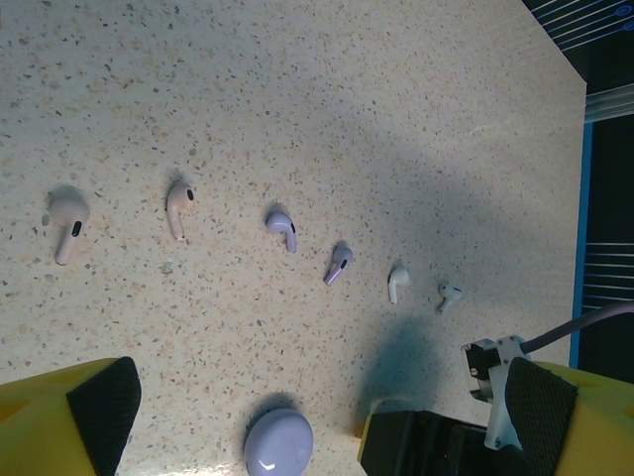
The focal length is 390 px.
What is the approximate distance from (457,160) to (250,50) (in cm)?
25.1

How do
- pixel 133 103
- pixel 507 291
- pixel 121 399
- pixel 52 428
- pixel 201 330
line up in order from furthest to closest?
pixel 507 291
pixel 201 330
pixel 133 103
pixel 121 399
pixel 52 428

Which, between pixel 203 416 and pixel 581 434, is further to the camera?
pixel 203 416

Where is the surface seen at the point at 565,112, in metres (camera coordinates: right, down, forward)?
(0.393, -0.198, 0.605)

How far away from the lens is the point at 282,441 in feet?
0.815

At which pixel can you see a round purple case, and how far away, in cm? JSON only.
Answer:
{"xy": [278, 444], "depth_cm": 24.7}

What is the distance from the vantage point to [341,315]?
307mm

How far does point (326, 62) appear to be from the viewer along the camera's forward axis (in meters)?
0.299

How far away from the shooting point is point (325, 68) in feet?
0.980

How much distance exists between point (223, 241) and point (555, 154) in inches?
21.71

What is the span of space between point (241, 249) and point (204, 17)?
0.147 m

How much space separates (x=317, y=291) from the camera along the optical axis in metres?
0.292

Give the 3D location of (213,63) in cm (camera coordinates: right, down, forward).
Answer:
(-6.5, -10.9, 24.1)

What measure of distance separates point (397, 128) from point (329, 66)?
88mm

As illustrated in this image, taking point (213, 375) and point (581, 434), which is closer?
point (581, 434)

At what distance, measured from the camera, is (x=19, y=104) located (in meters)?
0.181

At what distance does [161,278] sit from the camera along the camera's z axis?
0.726ft

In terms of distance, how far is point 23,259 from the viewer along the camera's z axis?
0.595 feet
